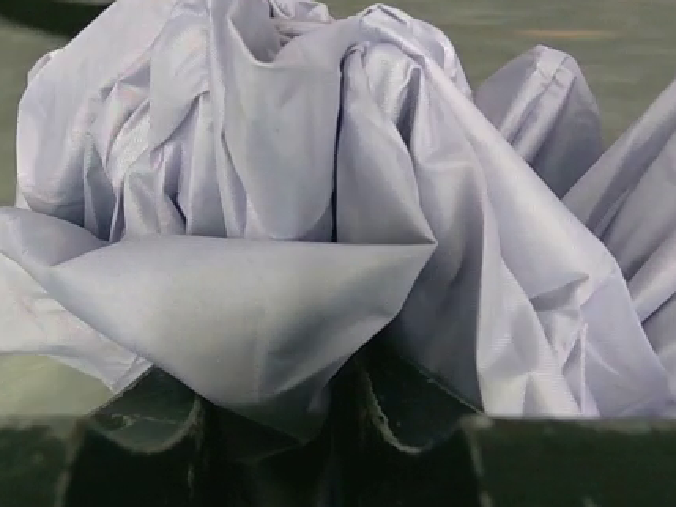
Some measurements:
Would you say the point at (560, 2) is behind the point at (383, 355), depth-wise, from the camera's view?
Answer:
yes
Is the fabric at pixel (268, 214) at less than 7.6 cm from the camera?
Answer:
no
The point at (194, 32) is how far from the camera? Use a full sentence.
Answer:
The camera depth at the point at (194, 32) is 10.8 cm.
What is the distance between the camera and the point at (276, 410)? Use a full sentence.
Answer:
The range from the camera to the point at (276, 410) is 9.4 cm.
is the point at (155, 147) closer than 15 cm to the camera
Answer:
yes
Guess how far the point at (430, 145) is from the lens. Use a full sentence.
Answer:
The point at (430, 145) has a depth from the camera of 10.4 cm.
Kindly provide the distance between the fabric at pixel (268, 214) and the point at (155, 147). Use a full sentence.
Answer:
As the crow flies, the fabric at pixel (268, 214) to the point at (155, 147) is 3.0 cm.
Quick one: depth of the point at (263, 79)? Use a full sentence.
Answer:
Judging by eye, the point at (263, 79) is 9.7 cm from the camera.
